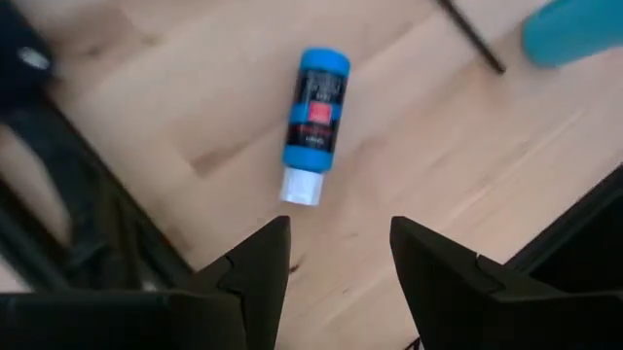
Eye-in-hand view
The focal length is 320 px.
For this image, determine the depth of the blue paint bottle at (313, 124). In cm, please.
Roughly 19.5 centimetres from the viewpoint.
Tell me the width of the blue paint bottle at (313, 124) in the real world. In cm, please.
I'd estimate 3.2 centimetres.
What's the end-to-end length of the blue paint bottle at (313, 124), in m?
Probably 0.100 metres.
